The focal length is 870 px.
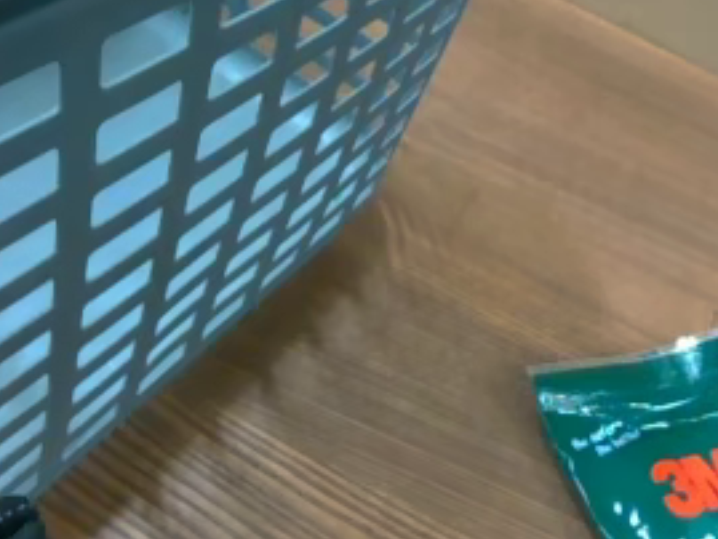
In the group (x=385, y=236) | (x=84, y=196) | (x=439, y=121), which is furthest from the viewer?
(x=439, y=121)

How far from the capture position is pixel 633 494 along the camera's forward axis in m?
0.40

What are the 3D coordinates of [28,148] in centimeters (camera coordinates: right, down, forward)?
(-6.4, -2.4, 17.8)

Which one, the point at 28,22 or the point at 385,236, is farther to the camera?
the point at 385,236

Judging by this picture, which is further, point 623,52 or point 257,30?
point 623,52

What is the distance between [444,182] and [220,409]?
8.40 inches

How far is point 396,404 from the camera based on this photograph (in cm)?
42.6

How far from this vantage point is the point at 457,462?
41.1 centimetres

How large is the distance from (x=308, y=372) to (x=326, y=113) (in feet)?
0.52

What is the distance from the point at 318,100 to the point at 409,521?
196 mm

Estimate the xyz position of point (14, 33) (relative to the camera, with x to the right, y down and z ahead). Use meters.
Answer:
(-0.055, -0.038, 0.146)

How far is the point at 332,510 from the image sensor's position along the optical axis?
383 mm

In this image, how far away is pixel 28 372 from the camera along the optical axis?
254mm

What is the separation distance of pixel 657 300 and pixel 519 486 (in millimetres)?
171

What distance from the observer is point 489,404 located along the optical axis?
436 millimetres

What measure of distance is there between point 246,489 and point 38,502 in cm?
8.1

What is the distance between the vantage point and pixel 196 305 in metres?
0.34

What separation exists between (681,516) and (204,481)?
0.721 ft

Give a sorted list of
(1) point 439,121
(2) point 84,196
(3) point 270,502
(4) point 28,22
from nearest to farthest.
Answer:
(4) point 28,22, (2) point 84,196, (3) point 270,502, (1) point 439,121

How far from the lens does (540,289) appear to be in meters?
0.50

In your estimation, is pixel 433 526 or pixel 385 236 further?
pixel 385 236

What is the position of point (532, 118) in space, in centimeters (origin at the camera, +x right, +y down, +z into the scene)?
(12.5, -10.7, 60.4)

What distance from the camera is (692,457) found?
1.381 feet
